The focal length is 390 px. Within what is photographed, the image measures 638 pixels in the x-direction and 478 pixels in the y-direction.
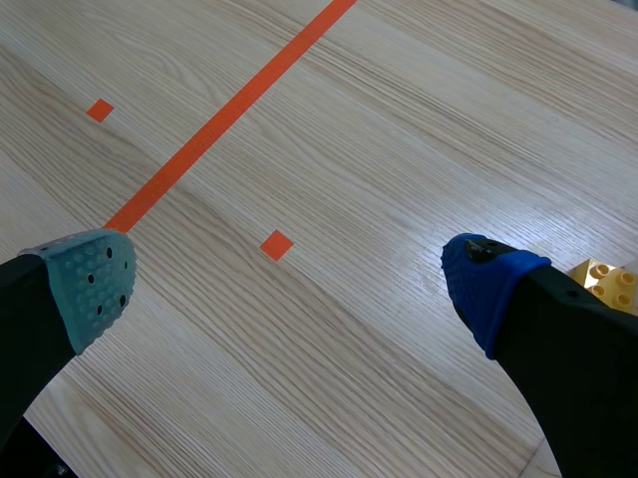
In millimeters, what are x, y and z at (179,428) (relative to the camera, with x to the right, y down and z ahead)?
(-102, 134, 270)

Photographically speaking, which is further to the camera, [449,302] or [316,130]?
[316,130]

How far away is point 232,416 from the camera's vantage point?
0.892 feet

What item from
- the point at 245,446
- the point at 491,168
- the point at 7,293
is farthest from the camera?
the point at 491,168

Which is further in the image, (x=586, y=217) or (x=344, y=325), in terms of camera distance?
(x=586, y=217)

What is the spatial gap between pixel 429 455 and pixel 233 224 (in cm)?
22.1

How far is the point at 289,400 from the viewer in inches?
10.79

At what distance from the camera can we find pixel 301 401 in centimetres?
27.4

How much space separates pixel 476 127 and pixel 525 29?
12.7cm

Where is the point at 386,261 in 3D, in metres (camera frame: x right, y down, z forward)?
(0.047, 0.019, 0.304)

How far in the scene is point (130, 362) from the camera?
11.23 inches

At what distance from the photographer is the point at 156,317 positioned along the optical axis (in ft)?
0.97

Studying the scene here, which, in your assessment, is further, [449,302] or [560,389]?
[449,302]

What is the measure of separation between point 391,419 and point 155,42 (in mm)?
402

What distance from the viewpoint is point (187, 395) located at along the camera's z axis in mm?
277

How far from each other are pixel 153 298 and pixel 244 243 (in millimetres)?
82

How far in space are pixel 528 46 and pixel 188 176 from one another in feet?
1.11

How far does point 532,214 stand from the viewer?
312 millimetres

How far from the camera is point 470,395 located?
27.1 centimetres

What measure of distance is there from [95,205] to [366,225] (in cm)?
22.9

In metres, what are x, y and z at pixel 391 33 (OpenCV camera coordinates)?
(0.064, -0.198, 0.376)

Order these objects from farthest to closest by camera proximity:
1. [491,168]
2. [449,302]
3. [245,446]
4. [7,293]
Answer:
[491,168]
[449,302]
[245,446]
[7,293]

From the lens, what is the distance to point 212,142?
0.34 meters
